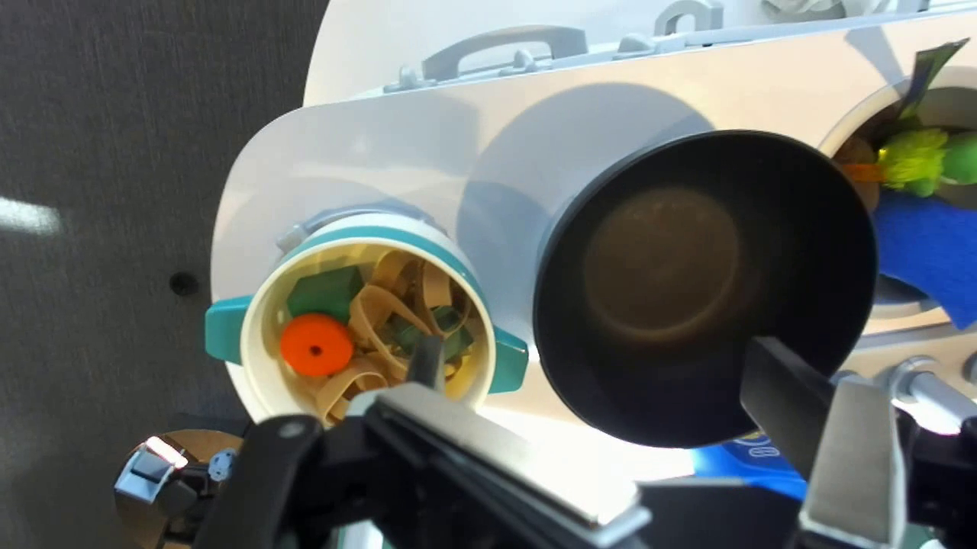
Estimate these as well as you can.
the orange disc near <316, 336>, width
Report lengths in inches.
1.5 inches

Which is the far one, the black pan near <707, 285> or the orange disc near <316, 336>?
The black pan

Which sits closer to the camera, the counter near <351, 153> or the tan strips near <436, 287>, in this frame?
The tan strips

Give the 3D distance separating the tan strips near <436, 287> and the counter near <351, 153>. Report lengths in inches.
4.1 inches

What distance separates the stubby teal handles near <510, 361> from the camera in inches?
11.3 inches

